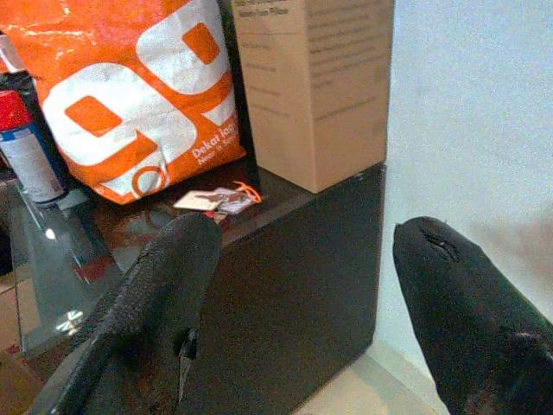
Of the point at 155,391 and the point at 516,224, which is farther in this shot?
the point at 516,224

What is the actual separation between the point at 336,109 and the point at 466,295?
1.557 feet

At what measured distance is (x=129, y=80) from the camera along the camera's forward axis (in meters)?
0.522

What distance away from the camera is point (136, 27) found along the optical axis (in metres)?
0.499

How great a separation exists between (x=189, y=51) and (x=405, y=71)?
0.337 m

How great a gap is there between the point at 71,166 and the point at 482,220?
66.7 cm

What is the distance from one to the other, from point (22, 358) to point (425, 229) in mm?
449

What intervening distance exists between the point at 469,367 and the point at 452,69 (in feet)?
1.679

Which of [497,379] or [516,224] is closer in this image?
[497,379]

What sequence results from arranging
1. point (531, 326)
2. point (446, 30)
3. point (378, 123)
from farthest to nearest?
point (378, 123) > point (446, 30) > point (531, 326)

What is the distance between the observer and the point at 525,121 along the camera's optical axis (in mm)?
436

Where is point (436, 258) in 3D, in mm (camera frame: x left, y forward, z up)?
(-35, 79, -11)

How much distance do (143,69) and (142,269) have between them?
1.754 ft

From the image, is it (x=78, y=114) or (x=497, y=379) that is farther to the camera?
(x=78, y=114)

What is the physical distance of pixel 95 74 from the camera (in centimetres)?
50.2

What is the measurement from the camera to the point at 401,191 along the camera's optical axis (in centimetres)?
64.3

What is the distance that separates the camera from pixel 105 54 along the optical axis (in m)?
0.497

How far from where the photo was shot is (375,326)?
90.5 centimetres

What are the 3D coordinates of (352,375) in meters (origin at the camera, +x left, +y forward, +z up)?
(-0.185, 0.886, -0.425)

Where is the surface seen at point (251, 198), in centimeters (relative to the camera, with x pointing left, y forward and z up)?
(4.5, 57.1, 1.5)

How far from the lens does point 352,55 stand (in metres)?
0.490

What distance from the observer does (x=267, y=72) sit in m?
0.533

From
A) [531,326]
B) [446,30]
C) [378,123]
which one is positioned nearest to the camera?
[531,326]
